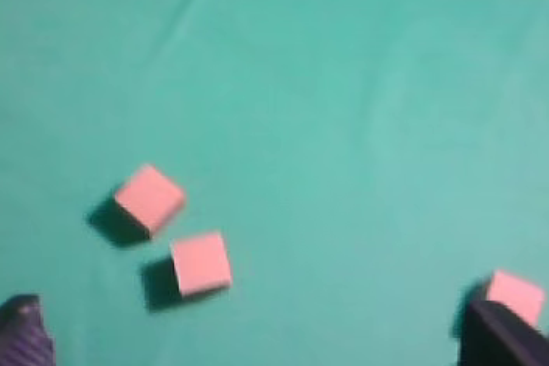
need width of the cube located at column 150, row 197
Use centimetres.
Answer: around 3.4 centimetres
camera to the cube located at column 150, row 197 distance pls
Use centimetres.
Answer: around 45.1 centimetres
